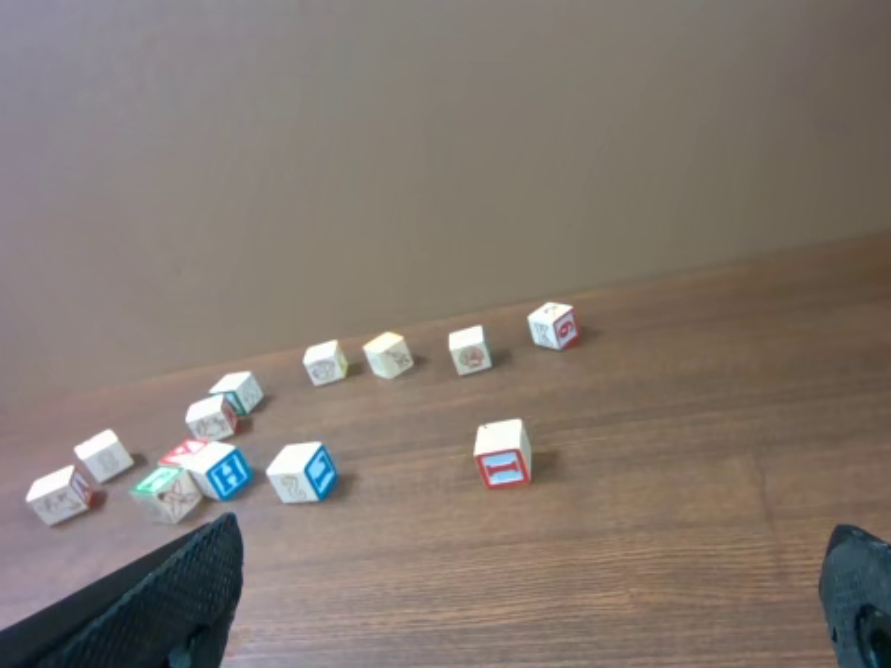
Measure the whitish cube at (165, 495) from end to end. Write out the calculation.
True span ≈ 4.0 cm
Edges: (144, 513), (189, 477)
Apparent span = √((189 − 144)² + (513 − 477)²) = 58 px
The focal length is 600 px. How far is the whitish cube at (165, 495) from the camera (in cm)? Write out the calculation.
Distance from the camera = focal length × true span ÷ apparent span = 600 × 4.0 ÷ 58 = 41.4 cm
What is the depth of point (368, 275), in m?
0.637
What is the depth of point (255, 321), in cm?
67.5
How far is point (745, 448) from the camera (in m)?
0.362
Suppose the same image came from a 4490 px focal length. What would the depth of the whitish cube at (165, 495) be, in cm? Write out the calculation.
Distance from the camera = focal length × true span ÷ apparent span = 4490 × 4.0 ÷ 58 = 309.7 cm
